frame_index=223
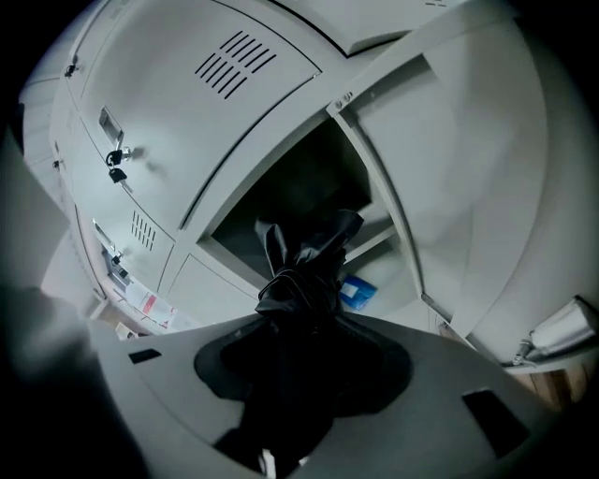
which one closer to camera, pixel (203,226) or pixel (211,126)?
pixel (211,126)
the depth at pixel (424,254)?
17 centimetres
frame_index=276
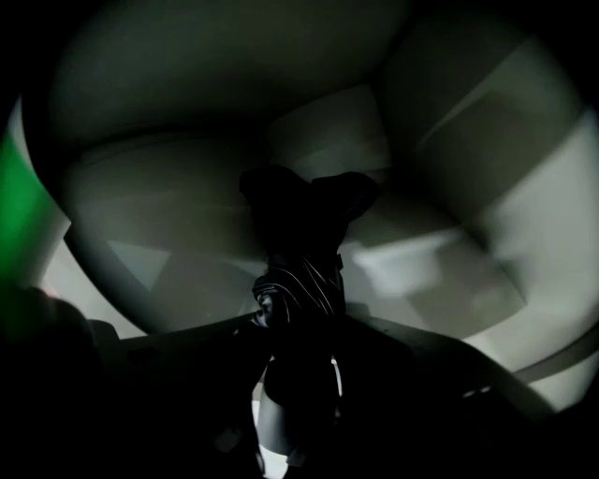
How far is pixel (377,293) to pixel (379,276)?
2 centimetres
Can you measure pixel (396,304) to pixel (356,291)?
5 centimetres
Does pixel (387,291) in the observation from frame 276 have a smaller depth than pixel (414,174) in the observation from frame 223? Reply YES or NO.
NO
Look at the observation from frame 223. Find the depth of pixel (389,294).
38 centimetres
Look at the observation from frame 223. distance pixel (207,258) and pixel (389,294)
49 centimetres
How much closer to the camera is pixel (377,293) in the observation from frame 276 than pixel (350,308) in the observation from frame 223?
28 centimetres
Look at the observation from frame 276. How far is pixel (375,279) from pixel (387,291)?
2 centimetres
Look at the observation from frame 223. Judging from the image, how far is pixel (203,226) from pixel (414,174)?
27 centimetres
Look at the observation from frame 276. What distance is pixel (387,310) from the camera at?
13 centimetres
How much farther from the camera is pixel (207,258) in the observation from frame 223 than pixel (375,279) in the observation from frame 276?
6 centimetres
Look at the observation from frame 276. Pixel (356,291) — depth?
16 centimetres
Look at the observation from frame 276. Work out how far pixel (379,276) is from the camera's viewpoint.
16 centimetres
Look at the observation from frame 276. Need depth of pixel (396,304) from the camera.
13 centimetres
